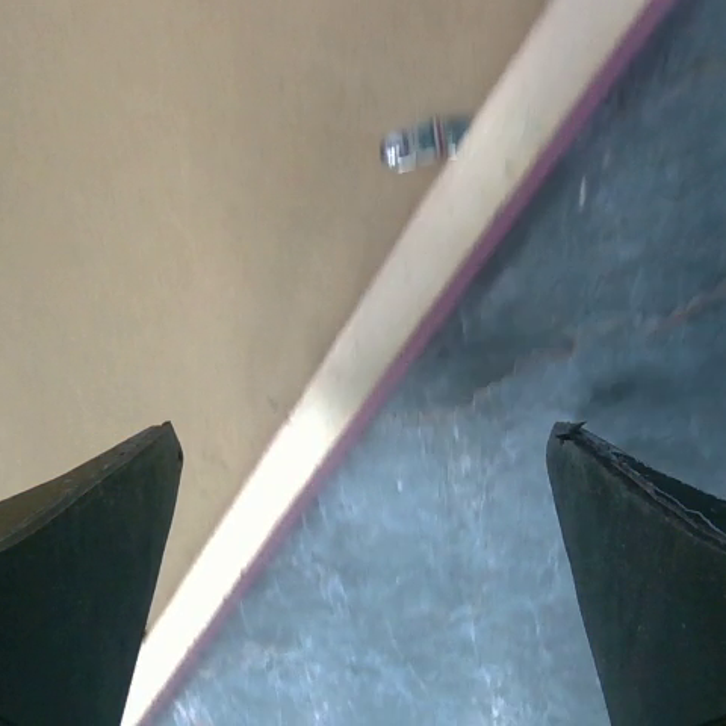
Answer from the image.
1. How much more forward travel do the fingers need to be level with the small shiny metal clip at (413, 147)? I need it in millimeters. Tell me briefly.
About 62 mm, forward only.
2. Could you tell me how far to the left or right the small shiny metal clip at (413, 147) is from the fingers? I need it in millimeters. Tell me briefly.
Estimate: 13 mm right.
